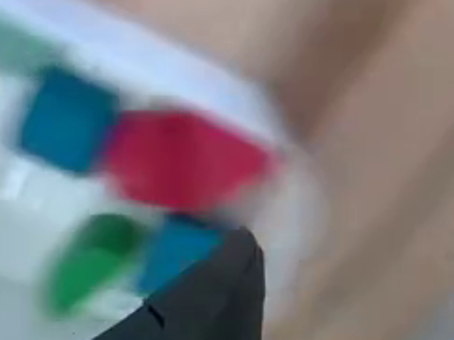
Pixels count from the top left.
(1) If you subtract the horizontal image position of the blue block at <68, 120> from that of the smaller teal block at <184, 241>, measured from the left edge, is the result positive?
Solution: yes
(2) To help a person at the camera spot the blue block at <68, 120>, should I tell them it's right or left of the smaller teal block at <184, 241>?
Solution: left
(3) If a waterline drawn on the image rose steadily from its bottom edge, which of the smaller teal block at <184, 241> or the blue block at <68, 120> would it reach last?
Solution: the blue block
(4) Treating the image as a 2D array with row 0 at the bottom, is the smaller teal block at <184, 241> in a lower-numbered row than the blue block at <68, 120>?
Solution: yes
